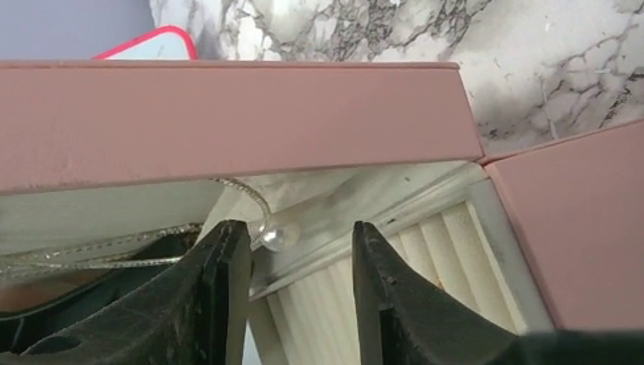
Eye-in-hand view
**Question:** Give me the range from the camera to point x=441, y=93. Report lengths in mm. Roughly is fine.
**Answer:** That's 152 mm.

**Question:** Give me the range from the camera to point x=86, y=250. Report lengths in mm. Roughly is fine.
**Answer:** That's 241 mm.

**Question:** Give me the range from the camera to point x=200, y=307. Report lengths in mm. Roughly is fine.
**Answer:** That's 94 mm.

**Question:** Give me the range from the camera to point x=585, y=11. Report lengths in mm. Roughly is fine.
**Answer:** That's 202 mm.

